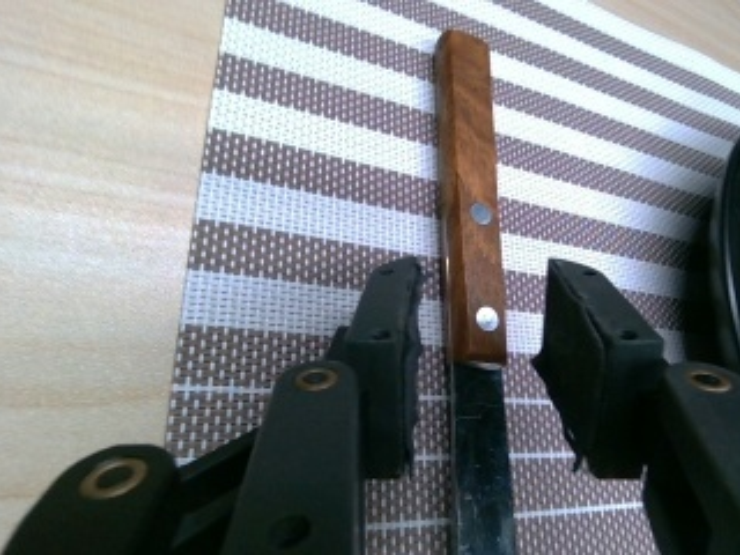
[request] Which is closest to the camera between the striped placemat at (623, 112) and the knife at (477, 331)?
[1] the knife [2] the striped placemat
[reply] 1
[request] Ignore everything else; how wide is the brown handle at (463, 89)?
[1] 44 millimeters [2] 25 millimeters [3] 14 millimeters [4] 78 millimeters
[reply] 3
